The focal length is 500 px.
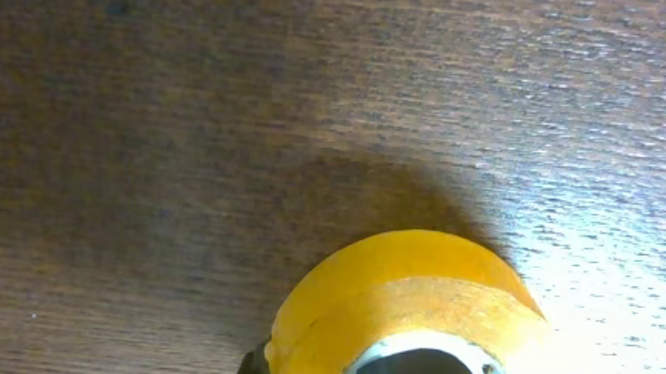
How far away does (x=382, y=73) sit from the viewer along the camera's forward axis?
0.271 feet

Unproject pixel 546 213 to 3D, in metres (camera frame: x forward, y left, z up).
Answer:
(0.090, -0.038, -0.005)

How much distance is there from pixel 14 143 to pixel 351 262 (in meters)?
0.064

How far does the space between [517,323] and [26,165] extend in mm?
90

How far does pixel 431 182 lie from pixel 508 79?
0.070 ft

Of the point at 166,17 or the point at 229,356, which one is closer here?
the point at 166,17

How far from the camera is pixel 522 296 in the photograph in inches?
3.30

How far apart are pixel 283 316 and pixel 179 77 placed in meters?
0.046

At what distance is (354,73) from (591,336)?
0.070 meters

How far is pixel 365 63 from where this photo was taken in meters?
0.082

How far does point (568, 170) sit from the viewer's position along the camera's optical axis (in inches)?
3.45

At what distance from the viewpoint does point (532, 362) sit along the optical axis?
8.1 centimetres

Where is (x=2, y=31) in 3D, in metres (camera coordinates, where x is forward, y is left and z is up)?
(0.081, 0.055, 0.026)

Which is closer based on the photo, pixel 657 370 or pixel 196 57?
pixel 196 57

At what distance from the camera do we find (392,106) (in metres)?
0.084

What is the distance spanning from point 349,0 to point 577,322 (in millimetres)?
75

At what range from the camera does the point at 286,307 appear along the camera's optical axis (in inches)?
3.59

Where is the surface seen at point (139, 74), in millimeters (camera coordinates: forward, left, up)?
(83, 33, 19)

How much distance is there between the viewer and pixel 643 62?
0.266 ft

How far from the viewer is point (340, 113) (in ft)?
0.279
